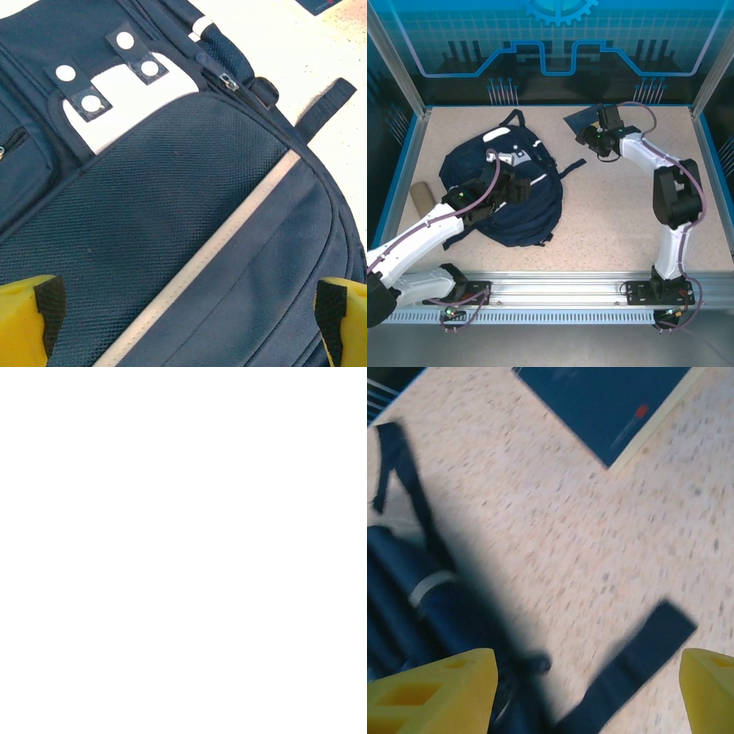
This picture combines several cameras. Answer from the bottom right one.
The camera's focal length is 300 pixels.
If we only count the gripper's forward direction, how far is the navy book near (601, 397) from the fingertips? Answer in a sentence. In the gripper's forward direction, the gap from the tips to the navy book near (601, 397) measures 0.151 meters.
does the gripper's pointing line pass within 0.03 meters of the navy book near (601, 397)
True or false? False.
